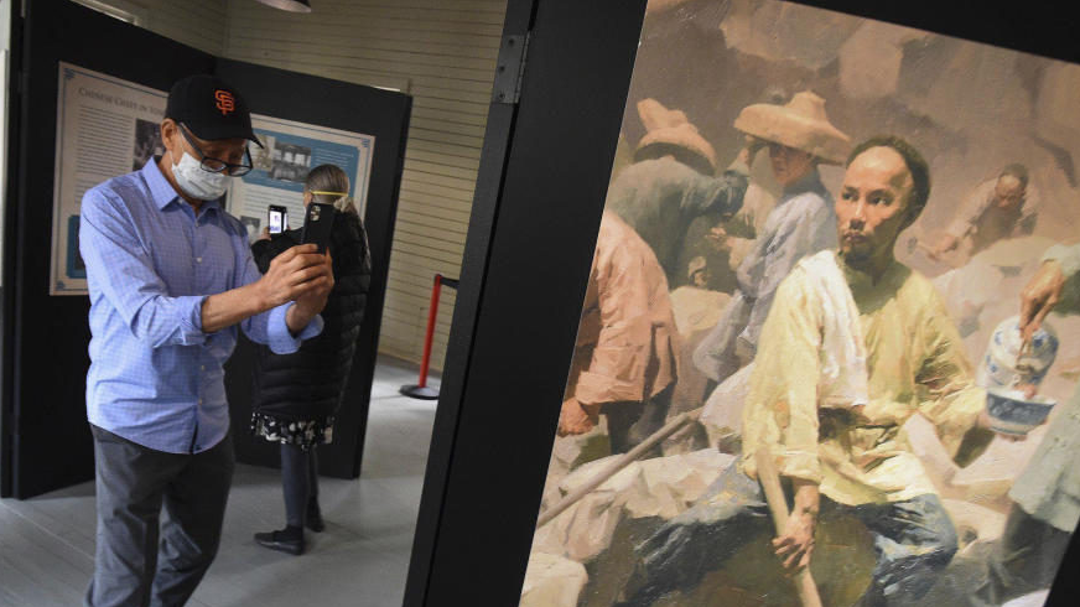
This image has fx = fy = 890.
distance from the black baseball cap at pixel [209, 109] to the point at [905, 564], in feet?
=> 5.4
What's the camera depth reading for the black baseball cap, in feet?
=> 6.3
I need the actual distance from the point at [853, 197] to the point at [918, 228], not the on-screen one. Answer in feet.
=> 0.4
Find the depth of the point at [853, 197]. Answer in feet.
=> 4.4
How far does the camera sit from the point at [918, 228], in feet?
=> 4.4
